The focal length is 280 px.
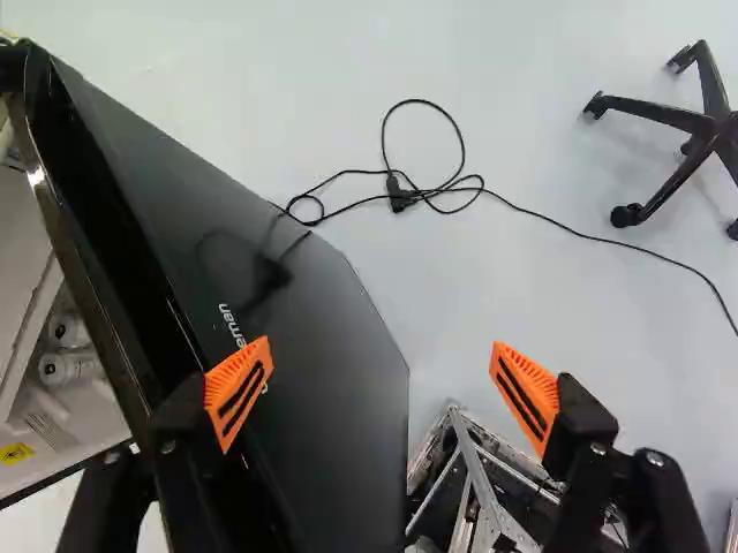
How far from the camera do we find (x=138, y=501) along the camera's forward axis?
104mm

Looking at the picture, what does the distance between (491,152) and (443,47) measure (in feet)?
1.38

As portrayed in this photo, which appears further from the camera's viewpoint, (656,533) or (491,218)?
(491,218)

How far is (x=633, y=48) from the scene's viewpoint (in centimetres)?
88.5

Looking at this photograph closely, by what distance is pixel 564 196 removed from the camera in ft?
2.93

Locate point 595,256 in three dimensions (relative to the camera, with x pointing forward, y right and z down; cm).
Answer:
(87.7, 69.3, -10.1)

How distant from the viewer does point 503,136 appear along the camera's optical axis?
3.028 feet

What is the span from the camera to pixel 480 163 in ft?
3.04

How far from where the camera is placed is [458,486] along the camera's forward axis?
56.1cm

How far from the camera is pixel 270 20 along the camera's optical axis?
1.04 m

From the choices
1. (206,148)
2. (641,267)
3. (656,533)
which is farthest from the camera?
(206,148)

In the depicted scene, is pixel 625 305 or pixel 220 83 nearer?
pixel 625 305

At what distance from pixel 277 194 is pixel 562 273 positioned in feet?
3.33

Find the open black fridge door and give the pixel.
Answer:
(317, 334)

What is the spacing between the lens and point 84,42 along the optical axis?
1134 millimetres

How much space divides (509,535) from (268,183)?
112.2 centimetres

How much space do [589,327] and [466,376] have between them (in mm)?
419

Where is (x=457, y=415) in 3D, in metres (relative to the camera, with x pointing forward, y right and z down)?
(0.734, 0.206, 0.341)
